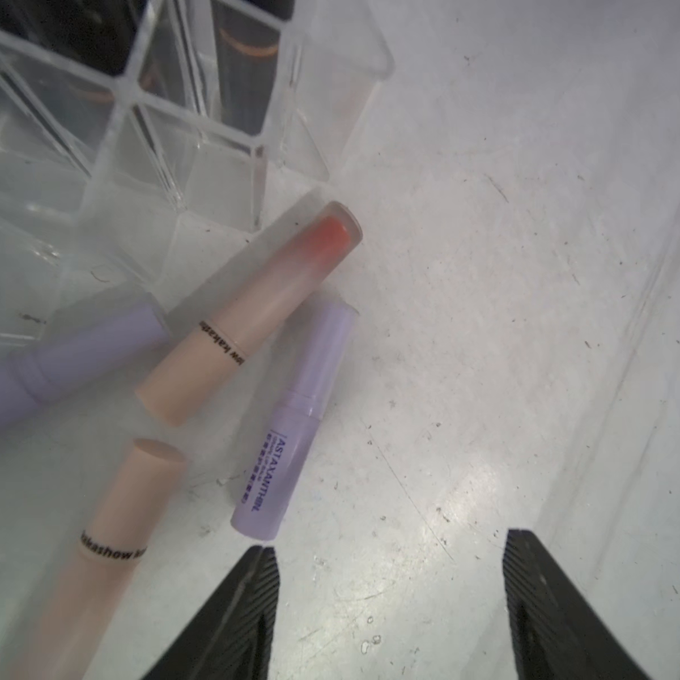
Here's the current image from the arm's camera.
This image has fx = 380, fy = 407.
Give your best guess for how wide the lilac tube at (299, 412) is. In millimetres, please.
16

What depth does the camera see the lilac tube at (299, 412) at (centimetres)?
13

